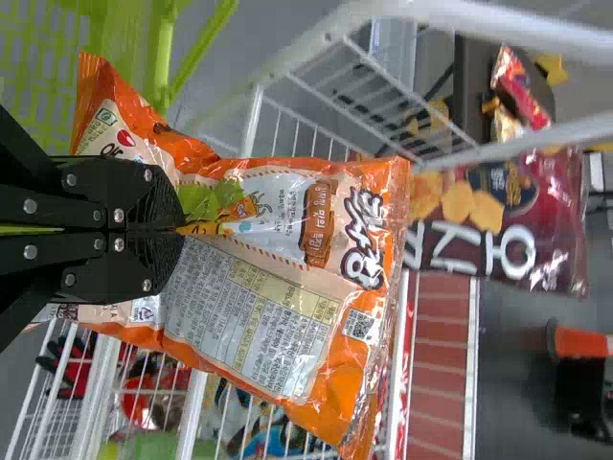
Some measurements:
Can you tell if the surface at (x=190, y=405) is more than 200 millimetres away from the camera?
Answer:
yes
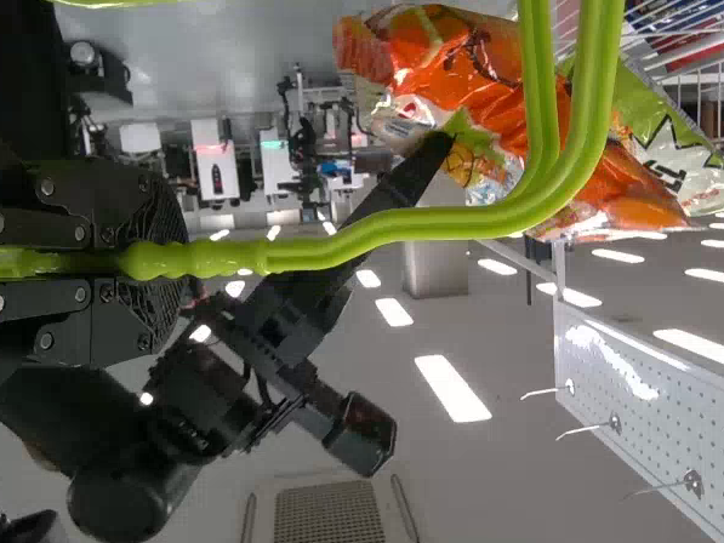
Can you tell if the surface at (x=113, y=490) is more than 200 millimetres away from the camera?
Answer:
yes
